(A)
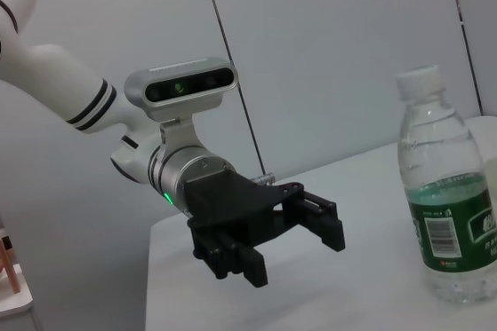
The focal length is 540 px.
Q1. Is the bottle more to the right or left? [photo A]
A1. right

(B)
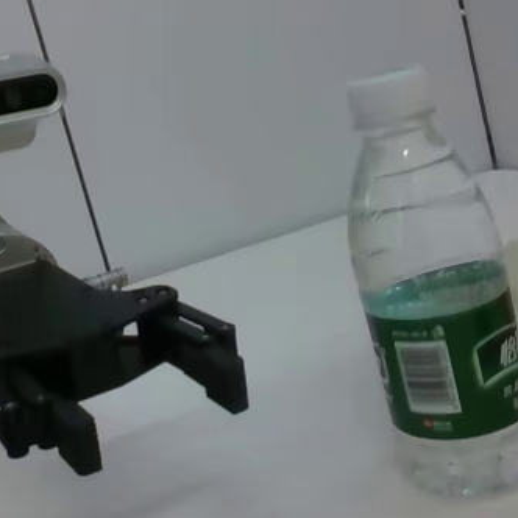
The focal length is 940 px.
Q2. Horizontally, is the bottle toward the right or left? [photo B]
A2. right

